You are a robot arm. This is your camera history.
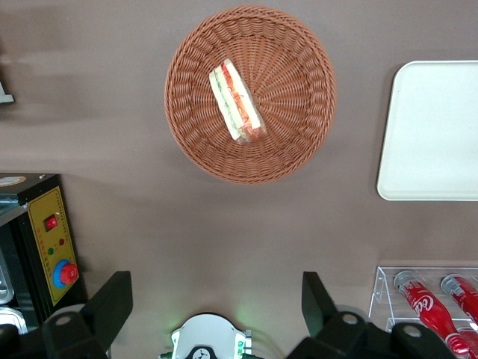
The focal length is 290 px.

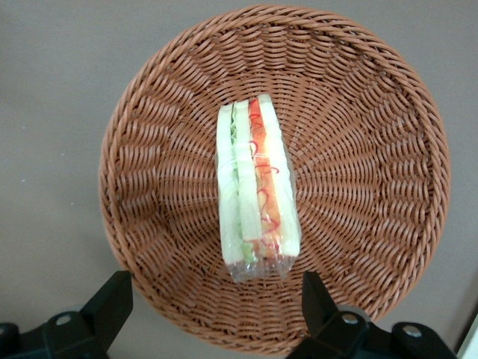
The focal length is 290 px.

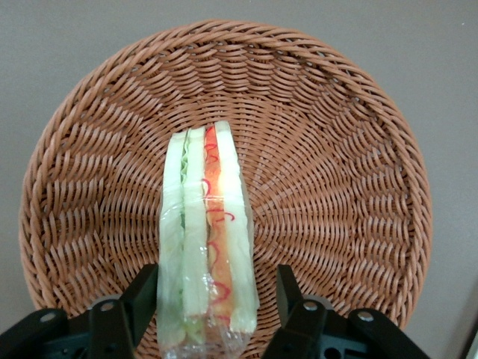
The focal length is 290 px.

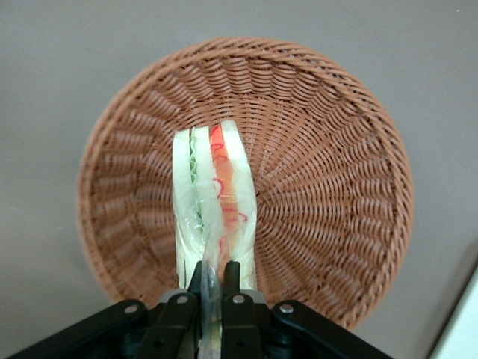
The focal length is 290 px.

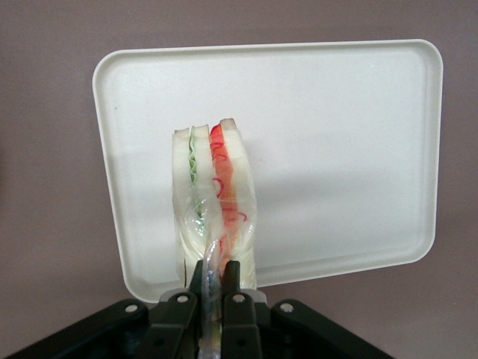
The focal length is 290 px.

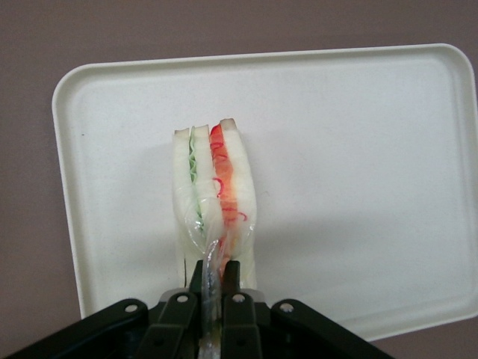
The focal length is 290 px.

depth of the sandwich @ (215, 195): 17.1 centimeters
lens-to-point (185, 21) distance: 24.9 centimeters
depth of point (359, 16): 27.4 centimeters
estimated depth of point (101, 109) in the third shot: 20.4 centimeters
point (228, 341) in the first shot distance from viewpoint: 67.3 centimeters
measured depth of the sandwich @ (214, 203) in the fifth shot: 16.6 centimeters
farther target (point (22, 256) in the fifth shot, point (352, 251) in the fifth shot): point (352, 251) in the fifth shot
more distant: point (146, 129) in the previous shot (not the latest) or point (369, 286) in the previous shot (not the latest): point (369, 286) in the previous shot (not the latest)
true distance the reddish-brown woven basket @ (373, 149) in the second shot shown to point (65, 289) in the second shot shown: 34.5 centimeters
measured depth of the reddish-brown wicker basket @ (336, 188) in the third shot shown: 25.2 centimeters
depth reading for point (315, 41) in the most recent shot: 26.8 centimeters
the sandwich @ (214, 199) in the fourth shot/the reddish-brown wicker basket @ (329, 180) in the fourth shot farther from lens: the reddish-brown wicker basket
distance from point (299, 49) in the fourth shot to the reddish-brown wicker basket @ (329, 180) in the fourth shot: 12.5 centimeters
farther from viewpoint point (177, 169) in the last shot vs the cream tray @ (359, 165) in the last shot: the cream tray @ (359, 165) in the last shot
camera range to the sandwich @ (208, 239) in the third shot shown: 15.4 centimeters
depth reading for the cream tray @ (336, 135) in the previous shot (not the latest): 33.3 centimeters
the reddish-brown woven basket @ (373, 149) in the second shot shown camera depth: 28.4 centimeters
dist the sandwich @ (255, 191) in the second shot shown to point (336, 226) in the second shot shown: 13.2 centimeters
